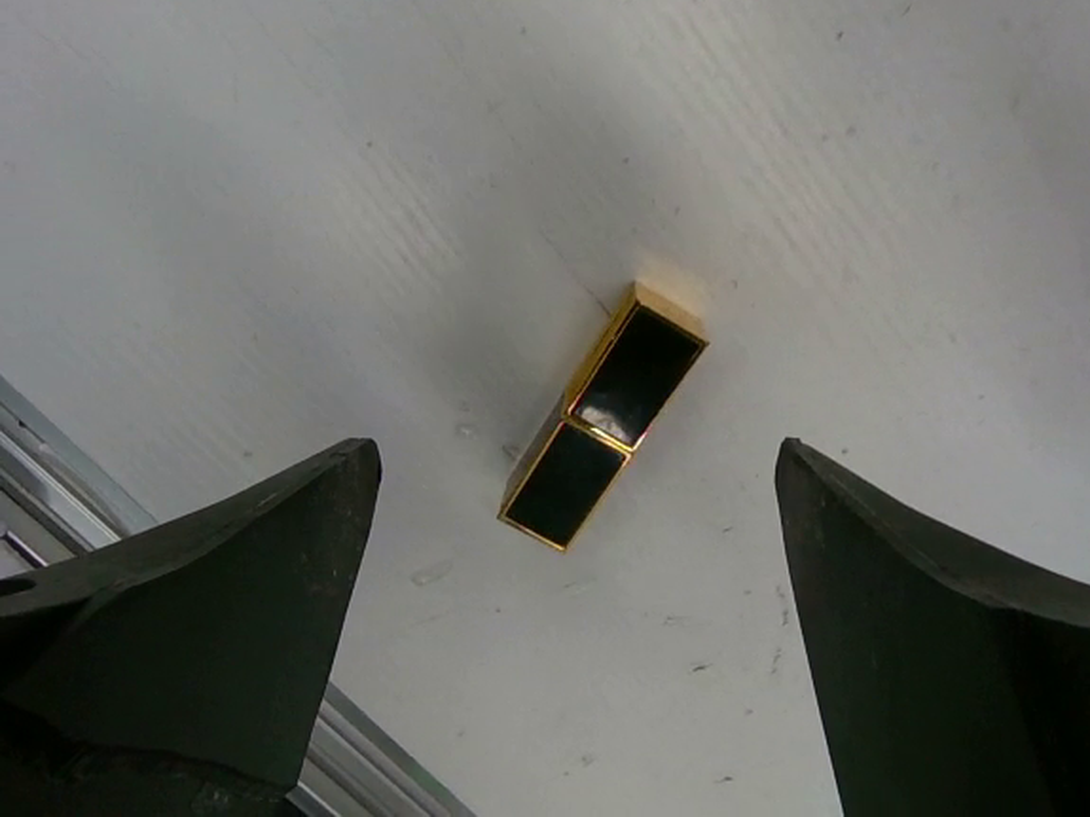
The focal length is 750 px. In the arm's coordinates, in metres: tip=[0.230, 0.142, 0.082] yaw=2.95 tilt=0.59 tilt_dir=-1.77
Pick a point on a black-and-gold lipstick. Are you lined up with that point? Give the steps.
Black-and-gold lipstick: at (603, 416)
Where the gripper would land: (583, 385)
Offset right in the picture: about 0.005 m
Offset up in the picture: about -0.009 m
Picture right, in the arm's axes = (cos(yaw), sin(yaw)) = (cos(2.95), sin(2.95)) = (-0.982, 0.190)
Picture up, in the arm's axes = (-sin(yaw), cos(yaw)) = (-0.190, -0.982)
Move = offset right * picture right + offset up * picture up = 0.005 * (-0.982, 0.190) + (-0.009) * (-0.190, -0.982) = (-0.003, 0.010) m
Target = tip + move = (0.230, 0.142) + (-0.003, 0.010) = (0.227, 0.152) m
Distance to move = sqrt((-0.003)^2 + 0.010^2) = 0.010 m
Lined up (within 0.02 m)? 0.010 < 0.02, so yes
